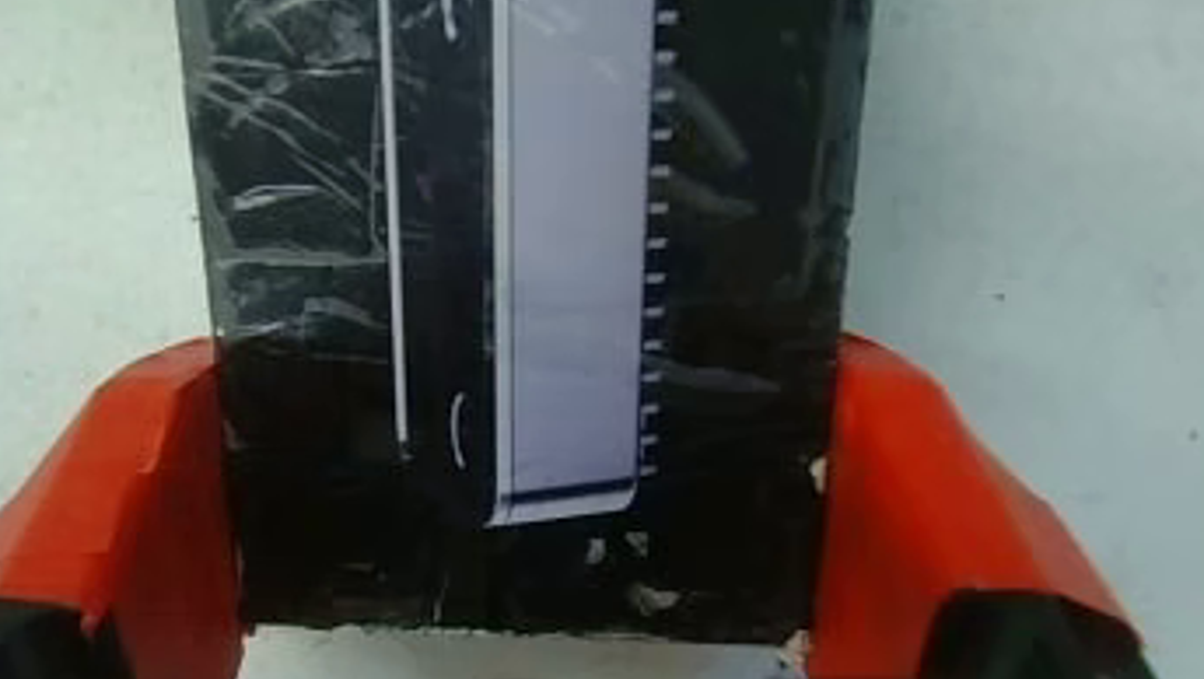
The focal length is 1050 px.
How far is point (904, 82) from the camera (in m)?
0.172
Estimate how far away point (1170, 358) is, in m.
0.163
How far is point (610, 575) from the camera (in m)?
0.112
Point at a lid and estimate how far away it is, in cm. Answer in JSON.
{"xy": [512, 68], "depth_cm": 9.8}
